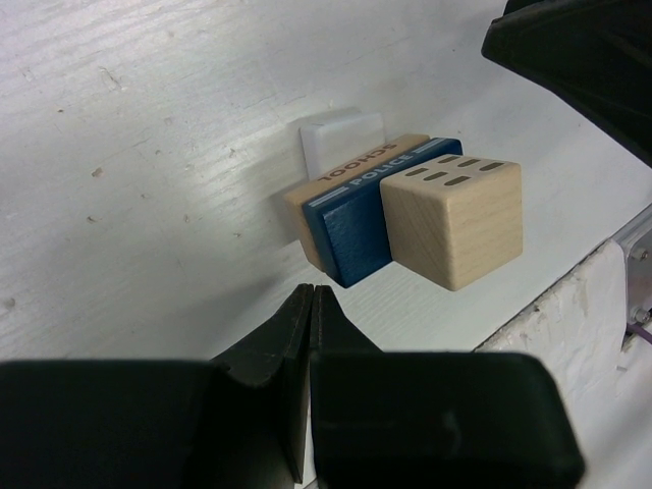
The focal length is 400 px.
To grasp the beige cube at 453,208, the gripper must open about 4 centimeters.
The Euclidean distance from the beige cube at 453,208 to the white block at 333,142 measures 6 centimeters.
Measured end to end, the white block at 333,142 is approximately 3 centimeters.
